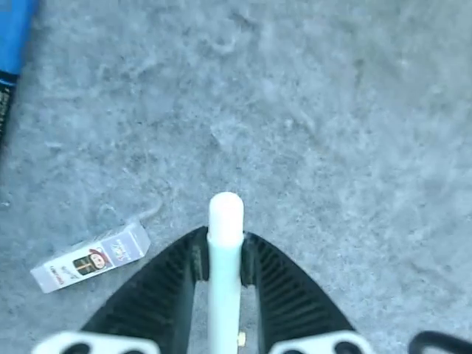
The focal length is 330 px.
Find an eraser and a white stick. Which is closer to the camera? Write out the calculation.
Eraser: at (119, 247), depth ~ 16.8 cm
White stick: at (225, 237), depth ~ 12.4 cm
Comparison: 12.4 < 16.8
Closer to the camera: white stick
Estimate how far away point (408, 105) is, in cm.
16.0
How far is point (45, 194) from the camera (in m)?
0.174
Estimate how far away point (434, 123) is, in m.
0.163
